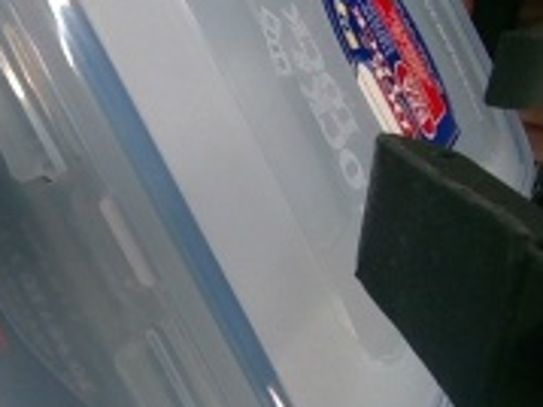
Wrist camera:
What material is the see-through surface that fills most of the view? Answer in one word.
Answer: Plastic
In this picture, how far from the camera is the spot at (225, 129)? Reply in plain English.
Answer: Relative to the camera, the spot at (225, 129) sits at a depth of 96 mm.
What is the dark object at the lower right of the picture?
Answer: It is a black, blocky finger, most likely part of the gripper.
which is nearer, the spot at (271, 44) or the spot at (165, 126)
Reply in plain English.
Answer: From the camera's viewpoint, the closer of the spot at (271, 44) and the spot at (165, 126) is the spot at (165, 126).
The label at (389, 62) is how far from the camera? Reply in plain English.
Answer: Along the camera's viewing axis, the label at (389, 62) is 146 mm out.
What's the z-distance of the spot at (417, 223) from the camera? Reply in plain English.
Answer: From where the picture was taken, the spot at (417, 223) is about 96 mm away.
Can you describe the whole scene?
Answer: The photo is a blurry close-up of clear, see-through plastic with raised lettering and a red, white and blue label near the top. Dark gripper fingers reach in from the right side.
